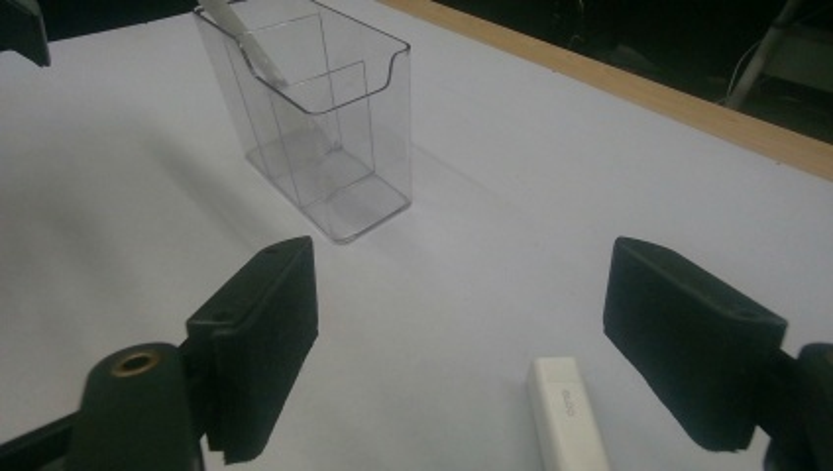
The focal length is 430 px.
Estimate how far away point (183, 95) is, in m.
0.379
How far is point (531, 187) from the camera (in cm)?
29.3
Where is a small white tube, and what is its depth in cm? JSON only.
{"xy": [564, 422], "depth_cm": 16.1}
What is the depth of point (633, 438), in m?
0.177
